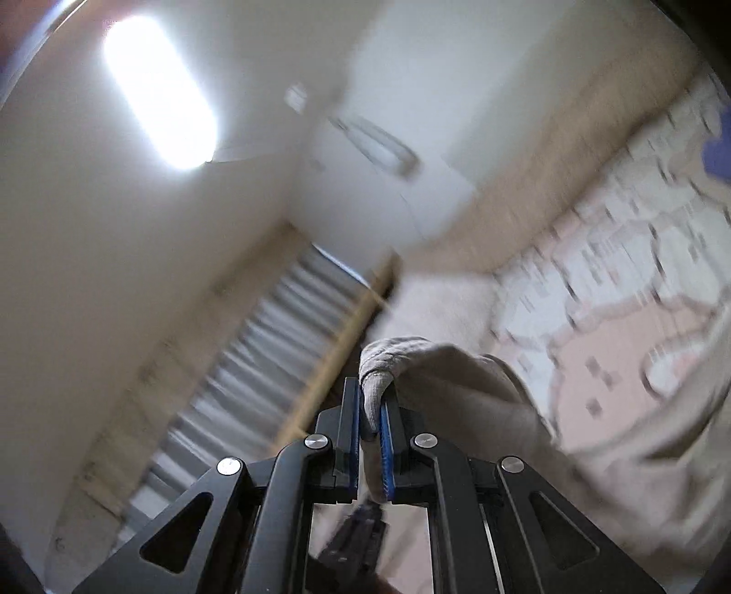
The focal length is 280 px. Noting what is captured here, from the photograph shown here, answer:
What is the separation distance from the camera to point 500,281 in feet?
2.949

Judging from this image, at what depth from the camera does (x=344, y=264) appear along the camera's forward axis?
1705 mm

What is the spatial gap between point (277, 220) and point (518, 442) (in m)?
1.636

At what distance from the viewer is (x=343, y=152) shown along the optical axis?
3.911ft

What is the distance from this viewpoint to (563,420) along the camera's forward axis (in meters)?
0.377

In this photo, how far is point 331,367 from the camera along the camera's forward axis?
100.6 centimetres

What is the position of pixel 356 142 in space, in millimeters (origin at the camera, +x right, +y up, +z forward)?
(-51, 749, 1072)

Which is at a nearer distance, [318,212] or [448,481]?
[448,481]

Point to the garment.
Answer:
[462, 389]

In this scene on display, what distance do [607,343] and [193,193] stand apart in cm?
123.6

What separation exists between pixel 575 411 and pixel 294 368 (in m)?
1.137

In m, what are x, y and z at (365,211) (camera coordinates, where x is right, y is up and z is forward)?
(-0.013, 0.527, 1.390)

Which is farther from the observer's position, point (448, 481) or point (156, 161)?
point (156, 161)

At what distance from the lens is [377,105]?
0.970m

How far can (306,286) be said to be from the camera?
1.511 m

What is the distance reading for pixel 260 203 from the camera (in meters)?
1.254

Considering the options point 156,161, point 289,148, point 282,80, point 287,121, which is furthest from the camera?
point 289,148

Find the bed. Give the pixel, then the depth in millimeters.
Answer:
(608,293), 418 millimeters

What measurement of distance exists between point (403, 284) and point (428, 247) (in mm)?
275
